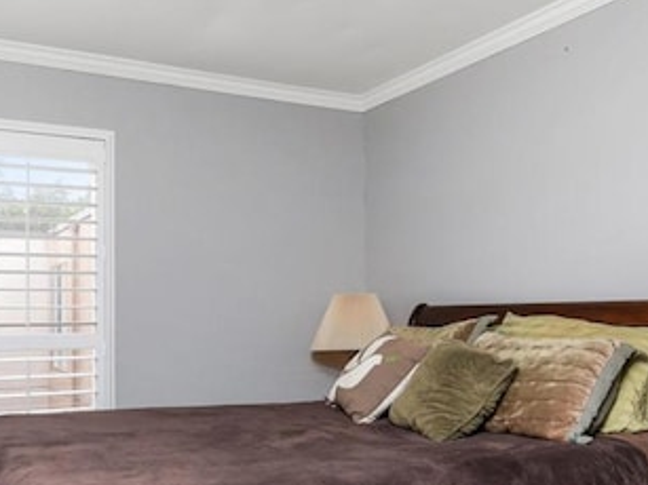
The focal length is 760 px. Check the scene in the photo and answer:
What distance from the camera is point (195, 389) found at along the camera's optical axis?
3813 millimetres

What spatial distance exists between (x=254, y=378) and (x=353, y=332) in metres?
0.62

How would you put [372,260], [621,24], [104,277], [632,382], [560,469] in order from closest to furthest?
[560,469] < [632,382] < [621,24] < [104,277] < [372,260]

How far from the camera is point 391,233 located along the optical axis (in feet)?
13.8

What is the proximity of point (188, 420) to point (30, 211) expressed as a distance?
1413 millimetres

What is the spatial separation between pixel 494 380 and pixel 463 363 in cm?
12

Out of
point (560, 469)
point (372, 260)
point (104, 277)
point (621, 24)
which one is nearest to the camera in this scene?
point (560, 469)

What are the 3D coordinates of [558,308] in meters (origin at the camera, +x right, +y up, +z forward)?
(0.89, -0.26, 2.99)

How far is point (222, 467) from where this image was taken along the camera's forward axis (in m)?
1.83

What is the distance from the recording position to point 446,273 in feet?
12.4

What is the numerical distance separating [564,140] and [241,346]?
1863 millimetres

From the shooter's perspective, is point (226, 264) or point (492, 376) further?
point (226, 264)

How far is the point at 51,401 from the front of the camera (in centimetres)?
345

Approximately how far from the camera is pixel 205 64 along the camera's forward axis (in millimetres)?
3845

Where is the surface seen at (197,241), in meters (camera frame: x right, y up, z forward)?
(-0.66, 0.00, 3.91)

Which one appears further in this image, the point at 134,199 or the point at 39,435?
the point at 134,199

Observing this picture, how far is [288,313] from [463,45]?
5.27 feet

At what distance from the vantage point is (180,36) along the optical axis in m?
3.48

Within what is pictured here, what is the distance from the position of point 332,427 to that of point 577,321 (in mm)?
946

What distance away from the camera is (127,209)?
3.73m

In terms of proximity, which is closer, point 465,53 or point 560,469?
point 560,469

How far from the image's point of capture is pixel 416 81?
4038 millimetres

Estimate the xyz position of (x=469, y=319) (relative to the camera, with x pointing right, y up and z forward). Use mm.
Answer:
(616, -338, 3289)
